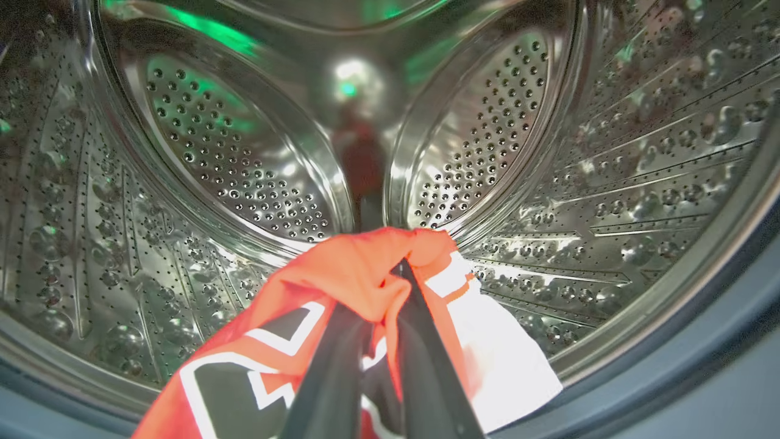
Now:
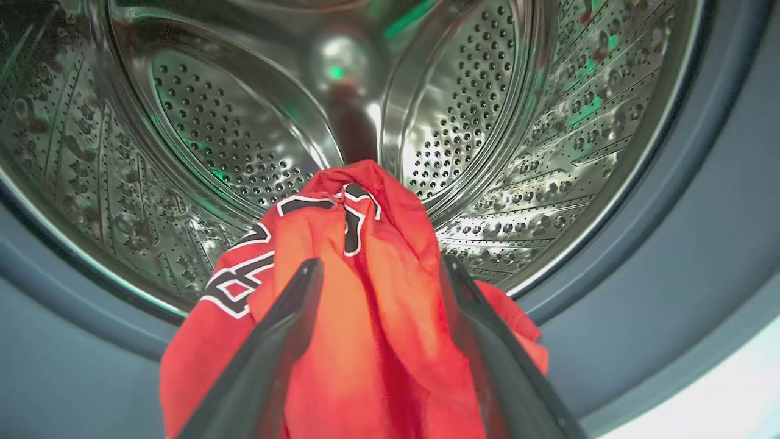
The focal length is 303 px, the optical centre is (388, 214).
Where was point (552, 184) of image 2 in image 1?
[565, 247]
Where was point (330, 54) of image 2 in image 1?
[343, 78]
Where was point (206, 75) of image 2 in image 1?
[205, 85]
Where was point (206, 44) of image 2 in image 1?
[208, 55]
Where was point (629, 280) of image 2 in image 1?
out of view
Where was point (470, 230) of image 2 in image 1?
[474, 275]
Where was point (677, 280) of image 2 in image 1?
out of view
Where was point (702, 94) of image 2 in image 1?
out of view
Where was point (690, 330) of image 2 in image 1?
out of view
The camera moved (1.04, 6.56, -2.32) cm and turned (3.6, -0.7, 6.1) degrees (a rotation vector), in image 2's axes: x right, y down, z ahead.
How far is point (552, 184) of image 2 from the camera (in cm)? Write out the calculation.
Same point in image 1: (565, 247)
Lens distortion: small
Corrected for the turn = (565, 247) rotated by (-3.6, 0.7, -6.1) degrees = (575, 247)
Shift in y = 247 - 184 = 63 px
Pixels from centre = 247 - 214 = 33 px
Depth = (focal length × move down - pixels from centre × move ahead) / shift = (303 × 6.56 - 33 × (-2.32)) / 63 = (1987.68 - (-76.56)) / 63 = 2064.24 / 63 = 32.8 cm
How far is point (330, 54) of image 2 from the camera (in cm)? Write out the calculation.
Same point in image 1: (343, 78)
Lens distortion: small
Corrected for the turn = (343, 78) rotated by (-3.6, 0.7, -6.1) degrees = (335, 106)
Shift in y = 106 - 54 = 52 px
Pixels from centre = 106 - 214 = -108 px
Depth = (focal length × move down - pixels from centre × move ahead) / shift = (303 × 6.56 - (-108) × (-2.32)) / 52 = (1987.68 - 250.56) / 52 = 1737.12 / 52 = 33.4 cm
